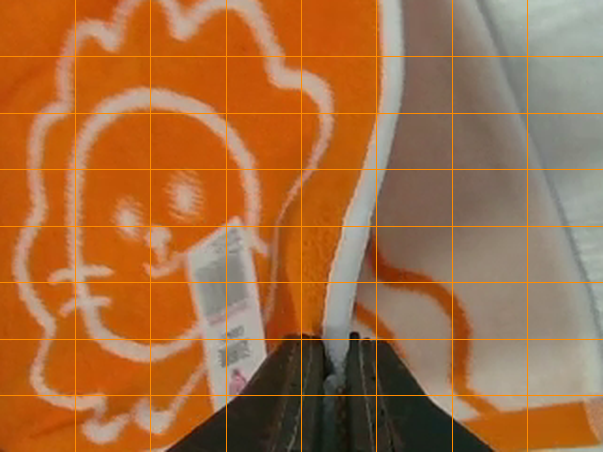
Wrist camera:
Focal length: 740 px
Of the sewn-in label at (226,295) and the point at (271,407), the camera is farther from the sewn-in label at (226,295).
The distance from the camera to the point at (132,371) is 0.278 metres.
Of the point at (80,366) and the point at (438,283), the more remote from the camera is the point at (80,366).
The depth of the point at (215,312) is 0.244 metres.
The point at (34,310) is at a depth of 0.309 metres.
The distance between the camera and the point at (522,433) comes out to 0.226 metres.
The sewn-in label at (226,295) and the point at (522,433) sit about 0.103 metres from each other.
